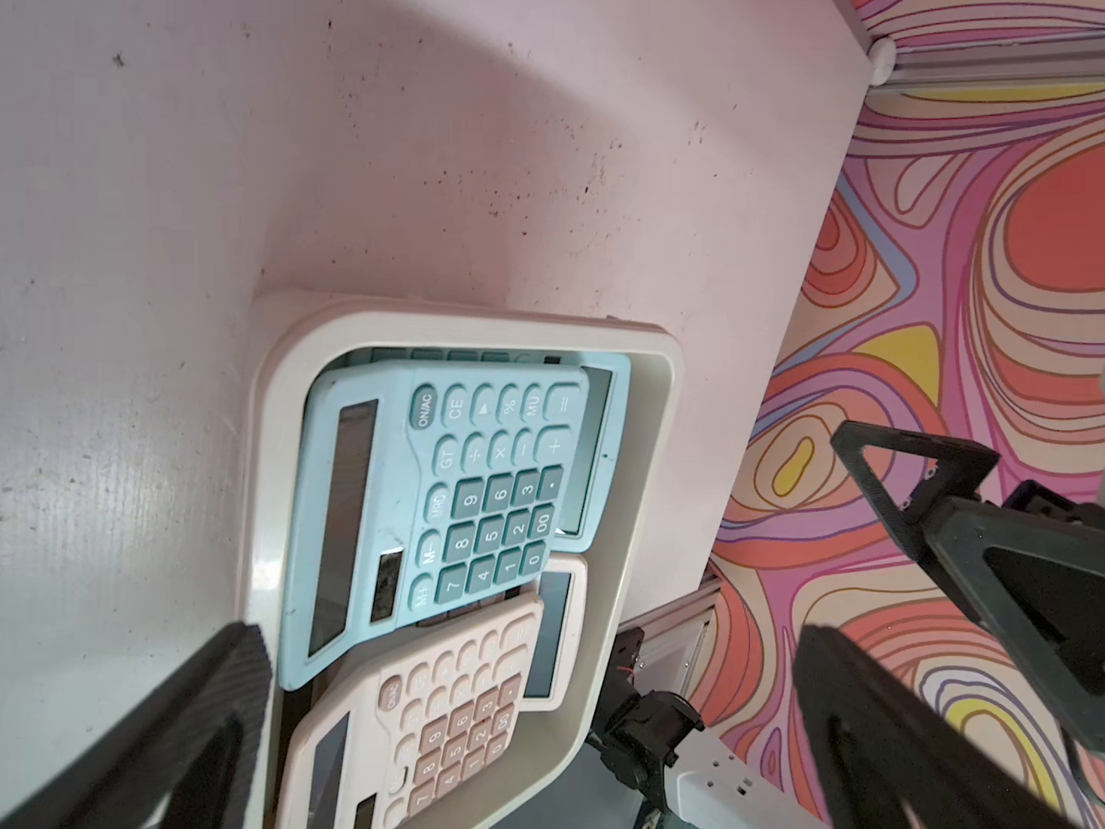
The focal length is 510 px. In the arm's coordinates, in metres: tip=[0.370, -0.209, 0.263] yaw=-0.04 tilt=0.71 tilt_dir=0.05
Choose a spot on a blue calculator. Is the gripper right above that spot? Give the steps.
Blue calculator: pixel (457, 447)
Where the gripper would land: (341, 420)
Error right in the picture ≈ 0.046 m
Error up in the picture ≈ -0.032 m
Picture right, in the arm's axes = (cos(yaw), sin(yaw)) = (cos(-0.04), sin(-0.04)) = (0.999, -0.040)
Picture up, in the arm's axes = (-sin(yaw), cos(yaw)) = (0.040, 0.999)
Move = error right * picture right + error up * picture up = 0.046 * (0.999, -0.040) + (-0.032) * (0.040, 0.999) = (0.045, -0.034) m
Target = tip + move = (0.370, -0.209) + (0.045, -0.034) = (0.415, -0.243) m
Distance to move = sqrt(0.045^2 + (-0.034)^2) = 0.056 m
Lined up (within 0.02 m)? 0.056 >= 0.02, so no
